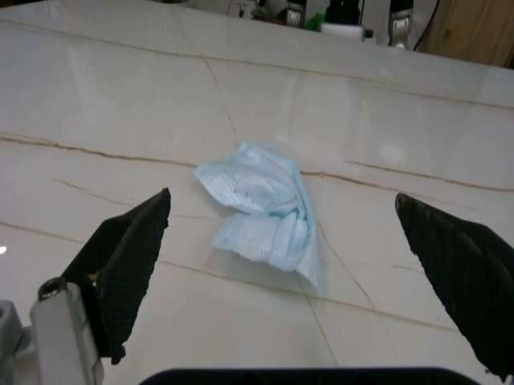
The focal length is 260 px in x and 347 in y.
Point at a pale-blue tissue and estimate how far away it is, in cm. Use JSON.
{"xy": [266, 212], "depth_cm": 23.5}
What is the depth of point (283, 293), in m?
0.195
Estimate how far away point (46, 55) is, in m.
0.515
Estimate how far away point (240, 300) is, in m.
0.191
